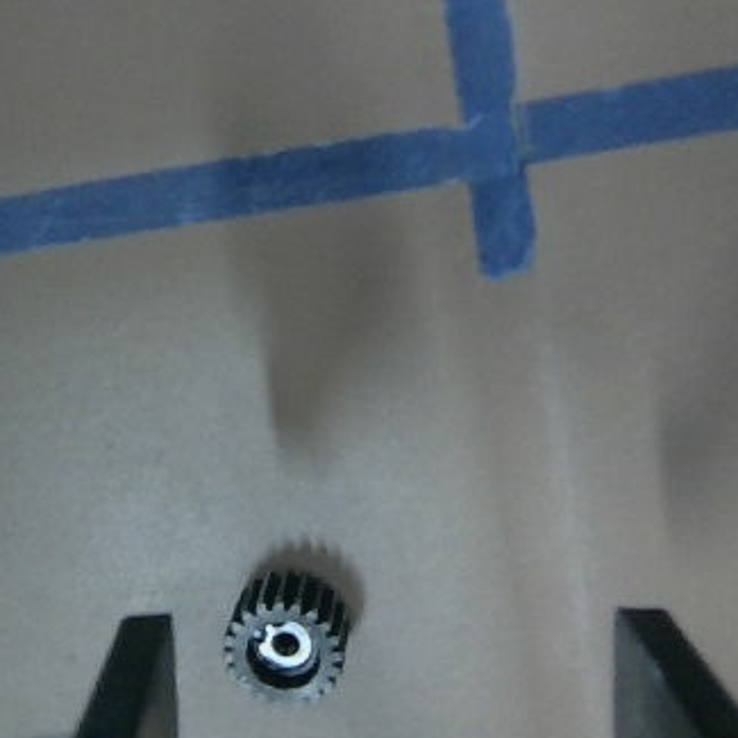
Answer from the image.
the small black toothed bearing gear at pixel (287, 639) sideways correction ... Left by 17 mm.
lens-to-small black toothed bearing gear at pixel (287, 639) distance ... 190 mm.
